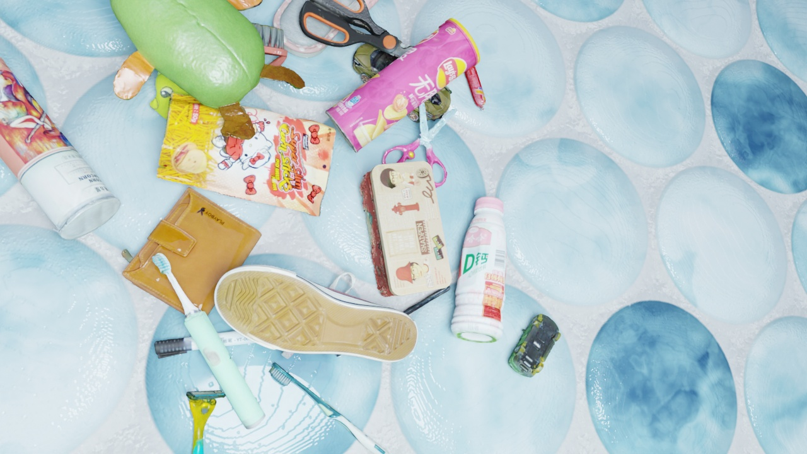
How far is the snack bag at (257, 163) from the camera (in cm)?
72.7
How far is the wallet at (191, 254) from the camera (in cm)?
69.0
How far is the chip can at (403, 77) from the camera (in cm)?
77.7
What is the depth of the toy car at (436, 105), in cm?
83.8
